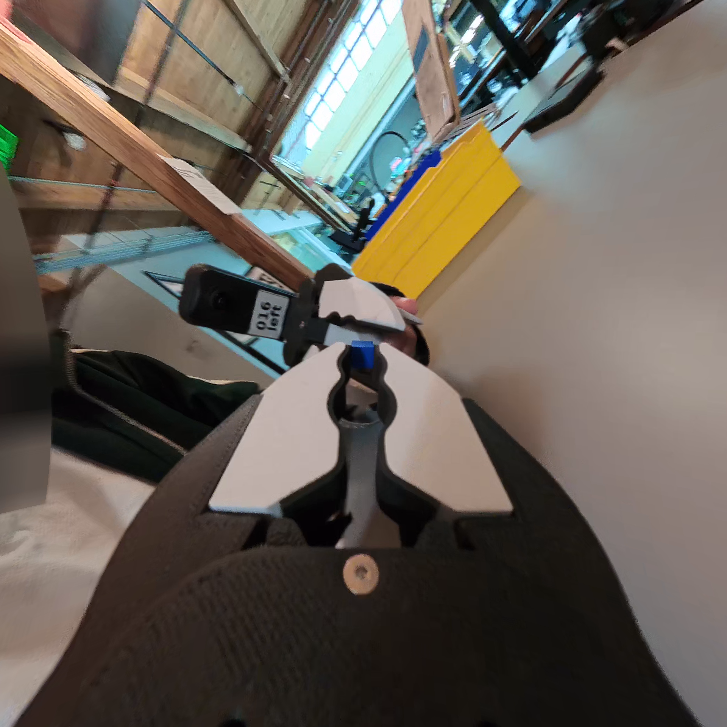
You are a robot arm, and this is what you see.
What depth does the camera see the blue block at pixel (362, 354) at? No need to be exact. Approximately 0.13 metres
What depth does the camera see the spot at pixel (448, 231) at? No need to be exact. Approximately 0.45 metres
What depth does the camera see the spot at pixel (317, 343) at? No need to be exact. Approximately 0.23 metres
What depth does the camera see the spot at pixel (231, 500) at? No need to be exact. Approximately 0.07 metres
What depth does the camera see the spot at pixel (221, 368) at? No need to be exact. Approximately 4.10 metres
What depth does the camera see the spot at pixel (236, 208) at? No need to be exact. Approximately 1.88 metres
